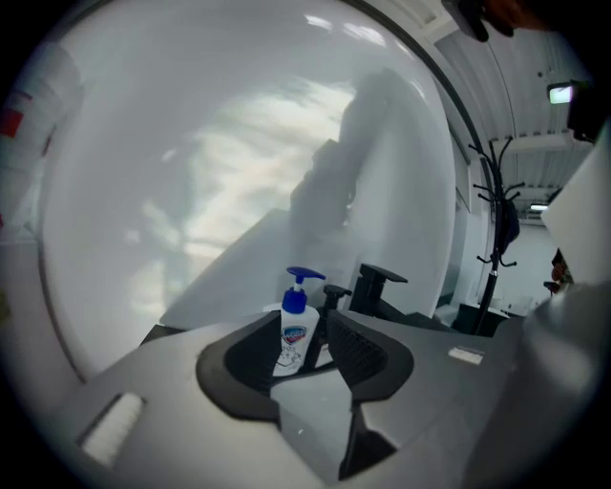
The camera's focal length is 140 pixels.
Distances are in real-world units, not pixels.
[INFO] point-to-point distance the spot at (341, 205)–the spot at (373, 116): 29.9 cm
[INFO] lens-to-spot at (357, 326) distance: 7.0 cm
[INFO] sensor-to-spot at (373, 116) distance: 30.4 cm
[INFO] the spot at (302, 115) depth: 23.5 cm
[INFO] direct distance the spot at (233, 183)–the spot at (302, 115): 19.8 cm
